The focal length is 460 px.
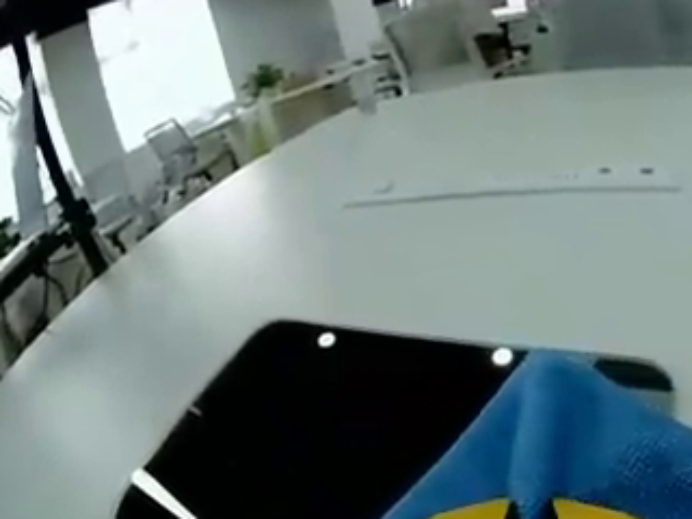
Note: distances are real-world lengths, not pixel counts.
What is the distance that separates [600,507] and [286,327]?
20.4 centimetres

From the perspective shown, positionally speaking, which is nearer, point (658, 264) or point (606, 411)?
point (606, 411)

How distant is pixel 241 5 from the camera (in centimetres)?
507.5

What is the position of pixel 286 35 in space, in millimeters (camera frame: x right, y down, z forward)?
(-986, -2894, 5534)

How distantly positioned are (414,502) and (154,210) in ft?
15.552

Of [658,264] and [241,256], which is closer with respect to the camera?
[658,264]

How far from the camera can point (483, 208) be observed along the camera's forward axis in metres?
0.324

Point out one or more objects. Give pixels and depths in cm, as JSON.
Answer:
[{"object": "blue cleaning cloth", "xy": [567, 457], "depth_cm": 10.2}]

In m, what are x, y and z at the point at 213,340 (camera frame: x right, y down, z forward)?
(-0.095, 0.052, 0.306)

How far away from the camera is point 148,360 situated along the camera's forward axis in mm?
327

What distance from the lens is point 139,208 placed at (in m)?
4.280

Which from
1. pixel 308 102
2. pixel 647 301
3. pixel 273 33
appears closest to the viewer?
pixel 647 301

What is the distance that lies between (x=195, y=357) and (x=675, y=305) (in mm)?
287

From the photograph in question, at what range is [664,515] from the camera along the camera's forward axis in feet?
0.260

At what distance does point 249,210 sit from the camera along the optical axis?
56.4 centimetres

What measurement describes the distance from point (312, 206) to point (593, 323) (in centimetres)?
34.1

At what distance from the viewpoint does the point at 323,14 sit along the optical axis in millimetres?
5853

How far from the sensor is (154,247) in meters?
0.631
